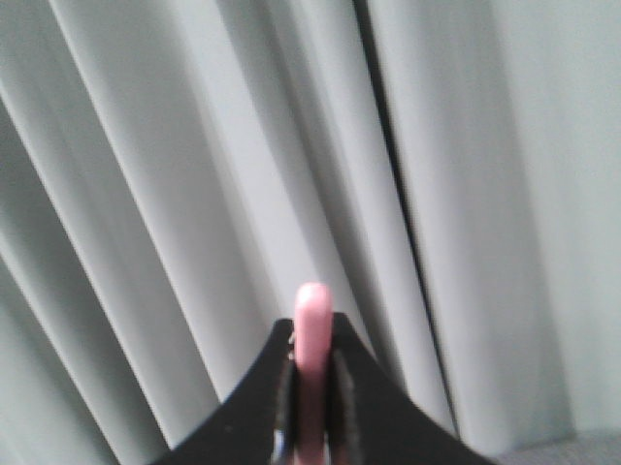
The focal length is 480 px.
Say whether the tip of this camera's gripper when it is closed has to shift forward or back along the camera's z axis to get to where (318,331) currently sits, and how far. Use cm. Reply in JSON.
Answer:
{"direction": "back", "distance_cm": 2.2}

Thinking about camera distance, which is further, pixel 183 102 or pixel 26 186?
pixel 26 186

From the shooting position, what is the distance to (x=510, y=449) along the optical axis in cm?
49.2

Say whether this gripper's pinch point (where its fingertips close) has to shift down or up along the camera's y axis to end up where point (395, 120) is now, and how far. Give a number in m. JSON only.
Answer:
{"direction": "up", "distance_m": 0.117}

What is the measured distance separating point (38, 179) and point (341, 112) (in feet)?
1.057

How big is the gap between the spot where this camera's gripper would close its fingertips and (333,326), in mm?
16

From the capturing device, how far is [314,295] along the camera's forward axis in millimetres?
97

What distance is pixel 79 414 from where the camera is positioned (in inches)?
22.53

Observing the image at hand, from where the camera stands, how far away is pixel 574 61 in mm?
384

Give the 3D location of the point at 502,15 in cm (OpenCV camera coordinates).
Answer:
(15.4, -16.3, 38.2)

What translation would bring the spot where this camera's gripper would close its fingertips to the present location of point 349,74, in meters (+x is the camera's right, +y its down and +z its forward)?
(0.032, -0.153, 0.278)

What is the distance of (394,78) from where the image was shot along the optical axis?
1.270 ft

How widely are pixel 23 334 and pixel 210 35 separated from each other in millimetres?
400

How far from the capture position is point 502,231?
44.1 centimetres

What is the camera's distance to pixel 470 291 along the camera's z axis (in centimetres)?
44.9

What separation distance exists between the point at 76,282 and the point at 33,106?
0.644 ft

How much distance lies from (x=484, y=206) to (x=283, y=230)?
18.4 centimetres

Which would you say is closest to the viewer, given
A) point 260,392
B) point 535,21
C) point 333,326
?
point 260,392

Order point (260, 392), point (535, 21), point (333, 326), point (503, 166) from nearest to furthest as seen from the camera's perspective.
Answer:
point (260, 392)
point (333, 326)
point (535, 21)
point (503, 166)

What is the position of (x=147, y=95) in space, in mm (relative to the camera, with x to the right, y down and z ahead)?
(-146, -116, 440)

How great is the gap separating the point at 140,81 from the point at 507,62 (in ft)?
1.044

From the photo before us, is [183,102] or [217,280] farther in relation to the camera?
[217,280]

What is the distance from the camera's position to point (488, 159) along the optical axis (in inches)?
16.45

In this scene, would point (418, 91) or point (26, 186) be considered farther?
point (26, 186)

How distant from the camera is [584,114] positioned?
0.397 meters

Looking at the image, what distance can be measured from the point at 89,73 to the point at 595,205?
458 mm

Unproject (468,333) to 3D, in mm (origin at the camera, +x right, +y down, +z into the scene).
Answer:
(154, 108, 459)
